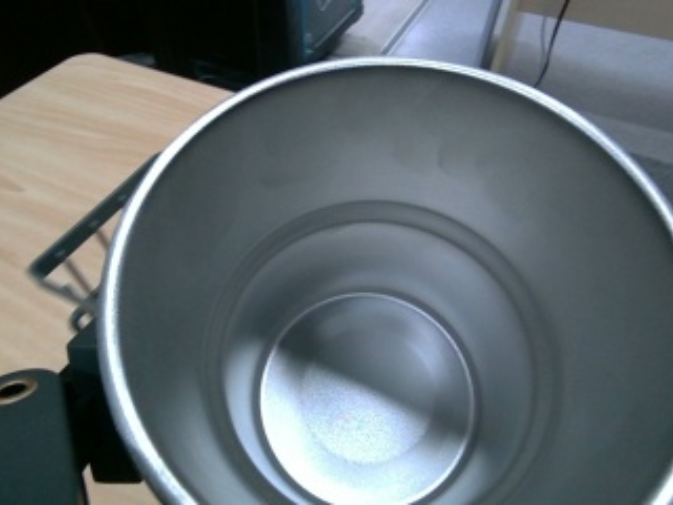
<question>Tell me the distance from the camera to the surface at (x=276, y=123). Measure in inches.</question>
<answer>About 2.8 inches</answer>
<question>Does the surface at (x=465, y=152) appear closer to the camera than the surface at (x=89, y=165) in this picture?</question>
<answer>Yes</answer>
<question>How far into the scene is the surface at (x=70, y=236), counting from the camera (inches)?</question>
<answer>About 8.1 inches</answer>
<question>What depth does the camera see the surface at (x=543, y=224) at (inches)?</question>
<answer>About 2.9 inches</answer>
